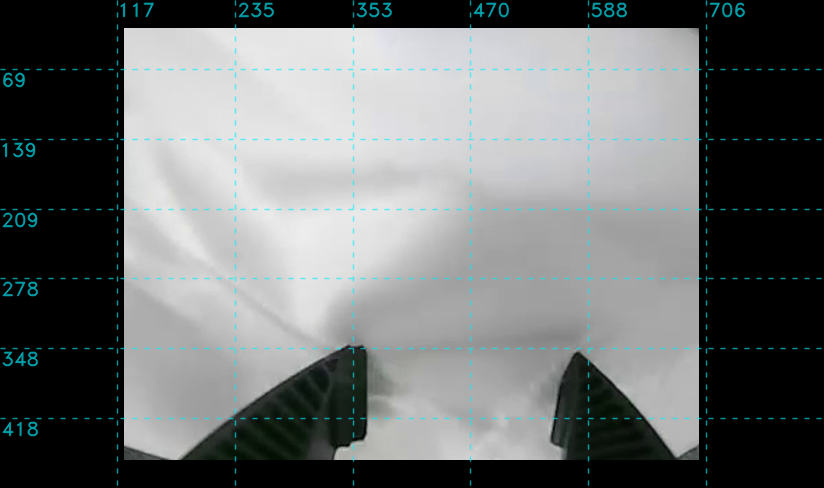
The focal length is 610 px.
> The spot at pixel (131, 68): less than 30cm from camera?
yes
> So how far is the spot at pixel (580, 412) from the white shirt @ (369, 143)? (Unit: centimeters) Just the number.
6
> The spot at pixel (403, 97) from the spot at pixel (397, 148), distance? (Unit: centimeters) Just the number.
1
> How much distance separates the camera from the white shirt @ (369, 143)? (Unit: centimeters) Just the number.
12
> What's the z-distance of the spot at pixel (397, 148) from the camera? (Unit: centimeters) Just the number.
12
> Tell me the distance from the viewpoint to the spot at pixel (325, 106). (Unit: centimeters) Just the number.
12
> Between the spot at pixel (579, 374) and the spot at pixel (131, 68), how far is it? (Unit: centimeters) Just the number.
10
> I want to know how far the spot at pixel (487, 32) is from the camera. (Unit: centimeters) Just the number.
11
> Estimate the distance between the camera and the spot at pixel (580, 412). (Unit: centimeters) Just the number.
11
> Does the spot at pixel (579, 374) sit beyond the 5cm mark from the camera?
yes
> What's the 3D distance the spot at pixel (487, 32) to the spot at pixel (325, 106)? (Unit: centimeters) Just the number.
3
